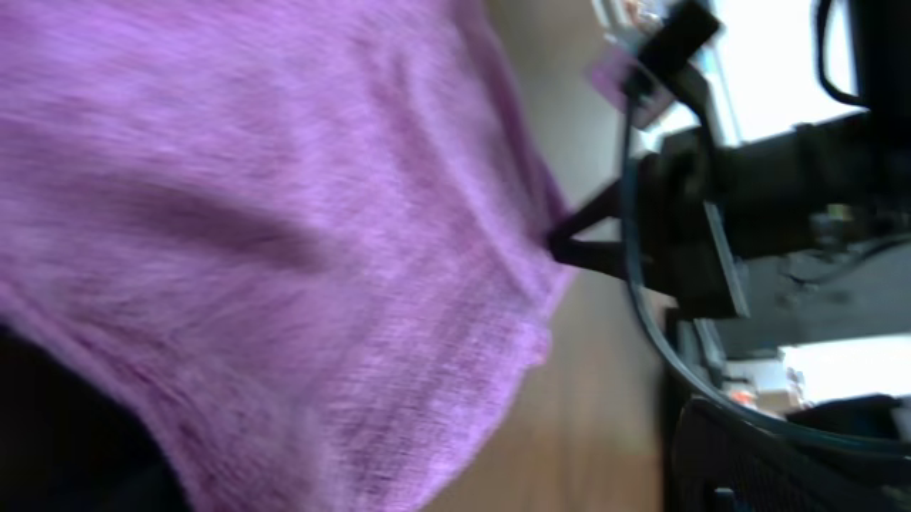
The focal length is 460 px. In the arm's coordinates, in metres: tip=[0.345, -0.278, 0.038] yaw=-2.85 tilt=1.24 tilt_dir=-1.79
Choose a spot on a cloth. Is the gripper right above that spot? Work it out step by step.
Cloth: pixel (279, 204)
Spot straight below the gripper: (322, 435)
Error right in the image ≈ -0.026 m
Error up in the image ≈ 0.055 m
Image right, in the arm's axes = (cos(yaw), sin(yaw)) = (cos(-2.85), sin(-2.85)) = (-0.958, -0.287)
Image up, in the arm's axes = (-sin(yaw), cos(yaw)) = (0.287, -0.958)
Move = error right × image right + error up × image up = -0.026 × (-0.958, -0.287) + 0.055 × (0.287, -0.958) = (0.041, -0.045) m
New position = tip + move = (0.345, -0.278) + (0.041, -0.045) = (0.386, -0.323) m
Length of the move = √(0.041² + (-0.045)²) = 0.061 m
Lined up (within 0.02 m)? 0.061 ≥ 0.02, so no
